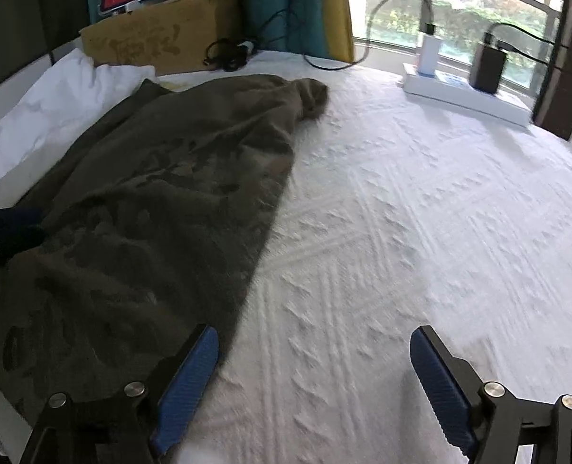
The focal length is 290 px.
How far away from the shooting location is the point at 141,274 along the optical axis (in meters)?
0.134

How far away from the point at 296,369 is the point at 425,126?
0.256m

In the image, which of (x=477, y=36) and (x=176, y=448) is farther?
(x=477, y=36)

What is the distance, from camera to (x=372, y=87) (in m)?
0.330

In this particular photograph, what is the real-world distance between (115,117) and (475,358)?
0.356 m

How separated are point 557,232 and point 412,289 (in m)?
0.150

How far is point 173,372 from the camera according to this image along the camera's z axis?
7.9 cm

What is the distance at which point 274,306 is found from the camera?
0.138 meters

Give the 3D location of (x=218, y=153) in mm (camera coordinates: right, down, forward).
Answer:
(-46, -53, 191)

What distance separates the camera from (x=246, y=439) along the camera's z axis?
3.80 inches

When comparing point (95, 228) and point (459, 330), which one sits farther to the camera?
point (95, 228)

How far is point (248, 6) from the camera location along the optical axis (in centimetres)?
40.6

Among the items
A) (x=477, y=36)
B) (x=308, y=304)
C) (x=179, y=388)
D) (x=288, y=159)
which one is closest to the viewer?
(x=179, y=388)

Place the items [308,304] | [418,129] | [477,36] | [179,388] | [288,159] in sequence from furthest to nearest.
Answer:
[477,36]
[418,129]
[288,159]
[308,304]
[179,388]

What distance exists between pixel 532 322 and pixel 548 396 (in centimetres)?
4.5

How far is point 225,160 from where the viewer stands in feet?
0.605

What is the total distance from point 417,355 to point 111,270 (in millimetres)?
151

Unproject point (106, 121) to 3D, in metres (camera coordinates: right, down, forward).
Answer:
(-0.190, -0.117, 0.249)

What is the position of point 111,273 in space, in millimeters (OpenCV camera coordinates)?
(-92, 20, 133)

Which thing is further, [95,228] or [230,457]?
[95,228]

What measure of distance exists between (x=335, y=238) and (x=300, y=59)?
0.378 meters

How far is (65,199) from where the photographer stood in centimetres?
17.5

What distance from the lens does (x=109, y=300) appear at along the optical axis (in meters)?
0.124
